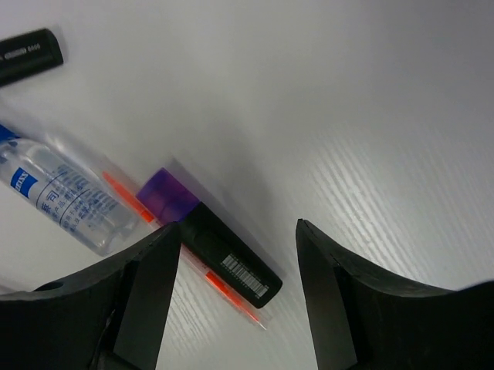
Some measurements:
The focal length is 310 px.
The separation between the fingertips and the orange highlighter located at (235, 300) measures 2.9in.
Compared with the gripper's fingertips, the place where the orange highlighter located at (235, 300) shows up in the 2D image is lower.
